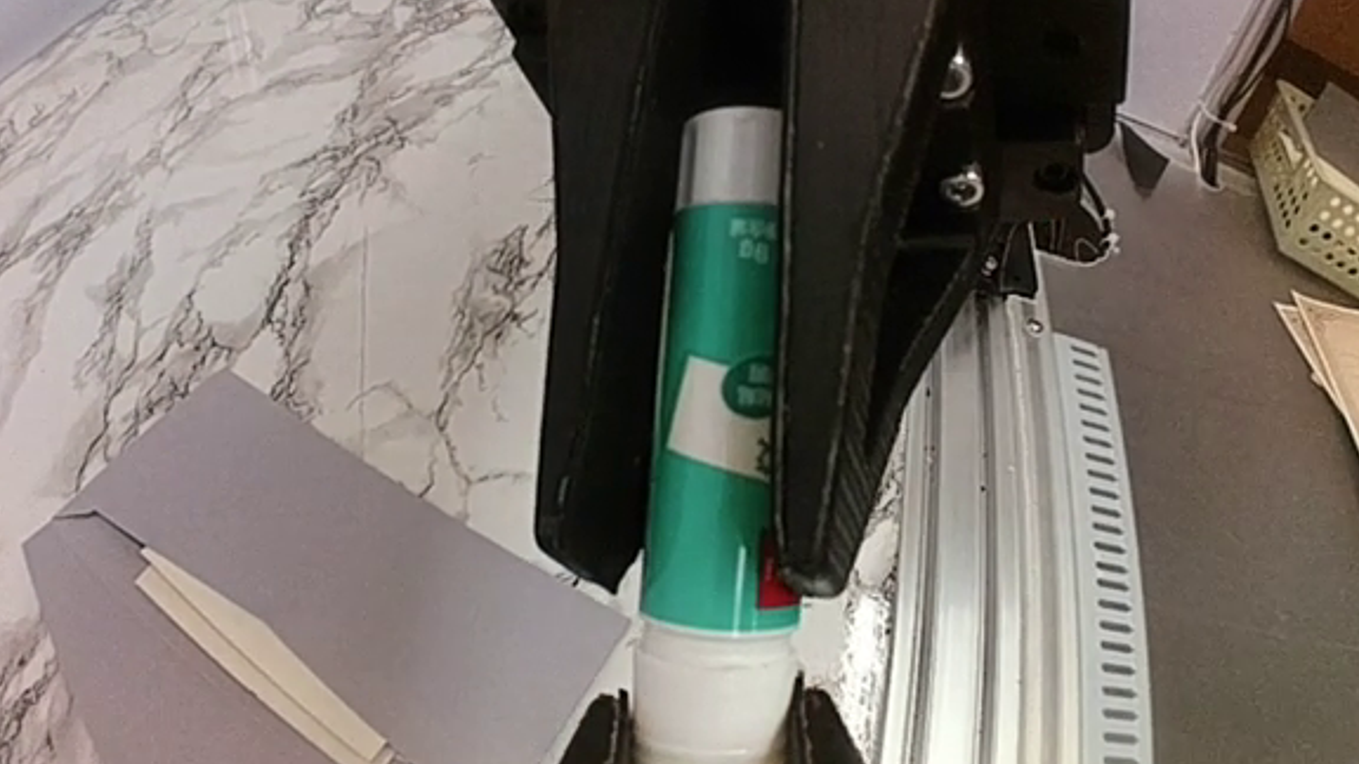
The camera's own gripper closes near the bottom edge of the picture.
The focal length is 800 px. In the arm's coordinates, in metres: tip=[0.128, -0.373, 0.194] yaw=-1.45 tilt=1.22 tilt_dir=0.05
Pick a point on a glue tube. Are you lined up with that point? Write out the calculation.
Glue tube: at (718, 666)
Where the gripper would land if lowered vertically: (710, 729)
Gap right in the picture ≈ -0.003 m
Gap up in the picture ≈ 0.002 m
Picture right, in the arm's axes = (cos(yaw), sin(yaw)) = (cos(-1.45), sin(-1.45)) = (0.121, -0.993)
Picture up, in the arm's axes = (-sin(yaw), cos(yaw)) = (0.993, 0.121)
Move = gap right * picture right + gap up * picture up = -0.003 * (0.121, -0.993) + 0.002 * (0.993, 0.121) = (0.002, 0.003) m
New position = tip + move = (0.128, -0.373) + (0.002, 0.003) = (0.130, -0.370) m
Length of the move = sqrt(0.002^2 + 0.003^2) = 0.004 m
Lined up (within 0.02 m)? 0.004 < 0.02, so yes
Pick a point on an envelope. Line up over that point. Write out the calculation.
Envelope: at (465, 654)
Where the gripper would land if lowered vertically: (710, 729)
Gap right in the picture ≈ -0.058 m
Gap up in the picture ≈ 0.070 m
Picture right, in the arm's axes = (cos(yaw), sin(yaw)) = (cos(-1.45), sin(-1.45)) = (0.121, -0.993)
Picture up, in the arm's axes = (-sin(yaw), cos(yaw)) = (0.993, 0.121)
Move = gap right * picture right + gap up * picture up = -0.058 * (0.121, -0.993) + 0.070 * (0.993, 0.121) = (0.062, 0.066) m
New position = tip + move = (0.128, -0.373) + (0.062, 0.066) = (0.190, -0.307) m
Length of the move = sqrt(0.062^2 + 0.066^2) = 0.091 m
Lined up before moving (within 0.02 m)? 0.091 >= 0.02, so no
